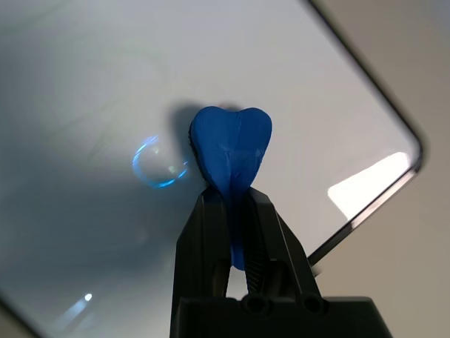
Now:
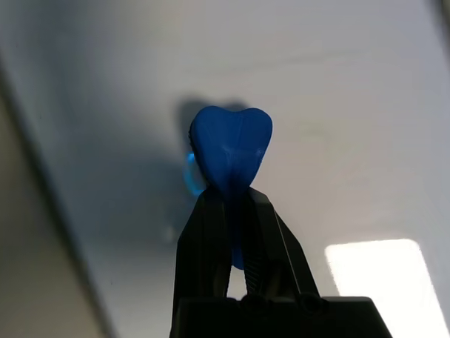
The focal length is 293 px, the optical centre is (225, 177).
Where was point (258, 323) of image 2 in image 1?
on the gripper
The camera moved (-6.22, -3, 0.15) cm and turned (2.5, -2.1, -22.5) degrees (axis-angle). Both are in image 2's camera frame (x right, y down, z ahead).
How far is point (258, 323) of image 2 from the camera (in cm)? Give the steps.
In image 1: it moves with the camera, so can't triangulate
Estimated depth ≈ 6.3 cm
